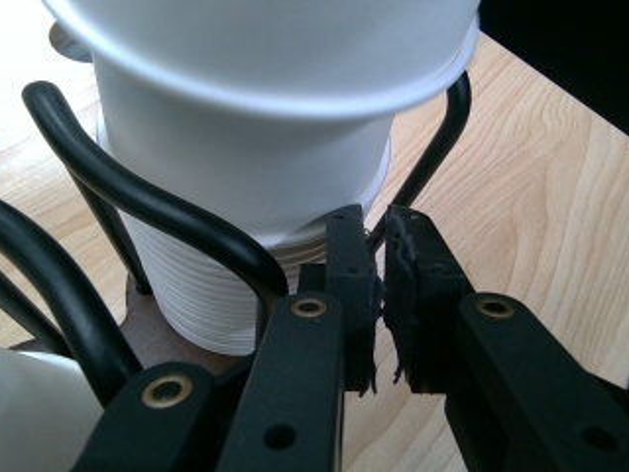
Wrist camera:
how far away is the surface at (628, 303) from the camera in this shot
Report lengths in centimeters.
23.8
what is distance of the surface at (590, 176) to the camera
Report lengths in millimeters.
287
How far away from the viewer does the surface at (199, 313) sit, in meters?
0.134
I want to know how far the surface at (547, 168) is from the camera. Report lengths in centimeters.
28.3
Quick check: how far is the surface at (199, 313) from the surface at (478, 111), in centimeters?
25.3
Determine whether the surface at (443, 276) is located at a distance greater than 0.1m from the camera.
no
